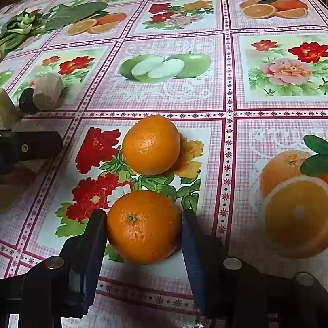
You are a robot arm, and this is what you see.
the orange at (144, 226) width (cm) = 3.3
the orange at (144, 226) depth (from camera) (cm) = 10.2
